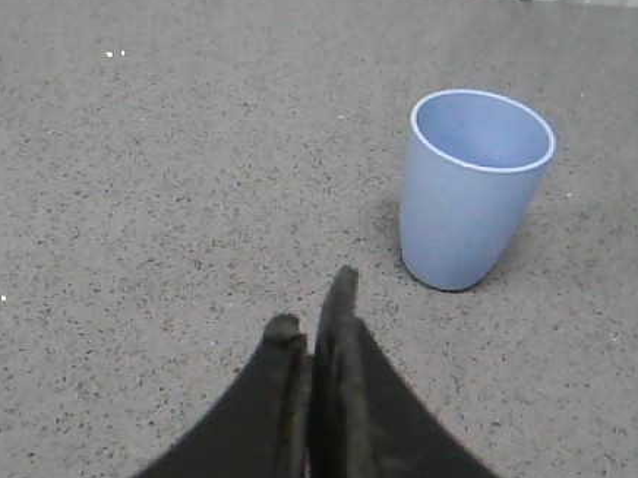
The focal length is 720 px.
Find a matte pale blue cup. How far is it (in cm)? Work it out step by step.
Position in the image: (480, 149)
Endpoints: (464, 288), (487, 93)
Size in the image = sqrt((487 - 464)**2 + (288 - 93)**2) = 196 px
Real size ~ 11.6 cm
Distance from the camera = focal length * real size / size in the image = 720 * 11.6 / 196 = 42.6 cm
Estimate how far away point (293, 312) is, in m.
0.41
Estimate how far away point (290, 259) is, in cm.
44.7
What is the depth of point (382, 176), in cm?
52.3
